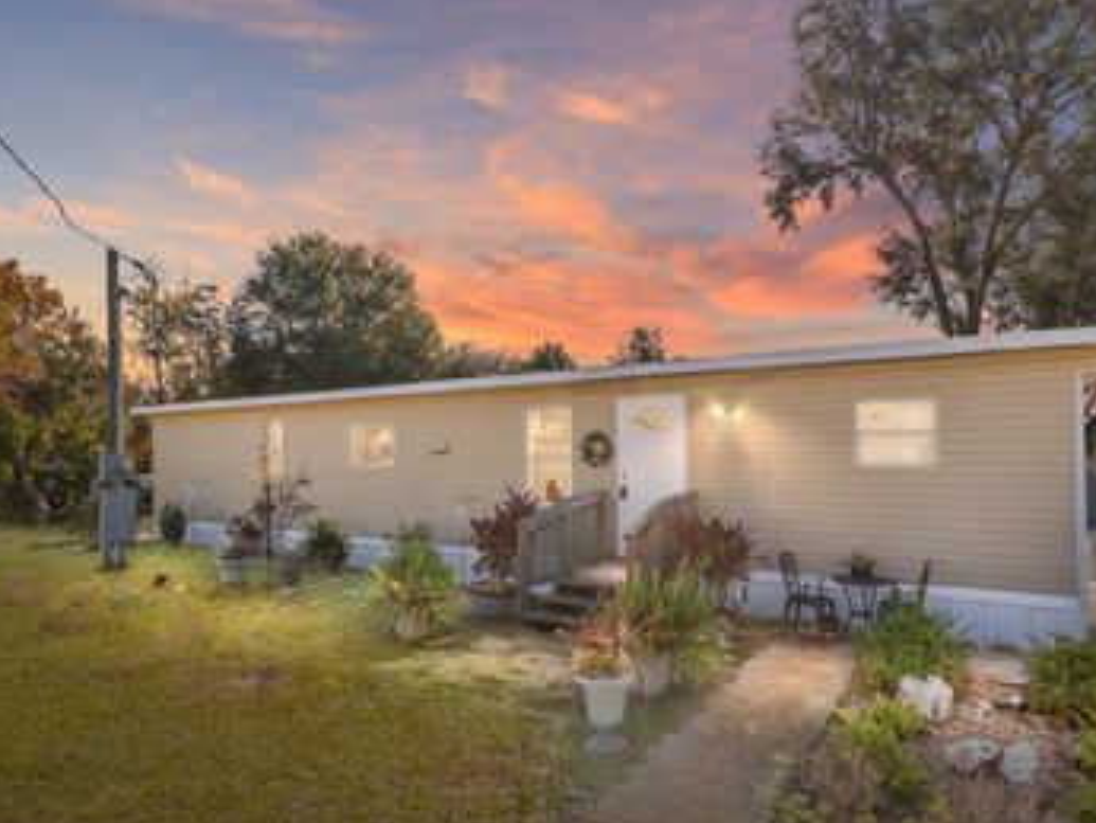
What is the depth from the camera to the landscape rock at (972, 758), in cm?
430.9
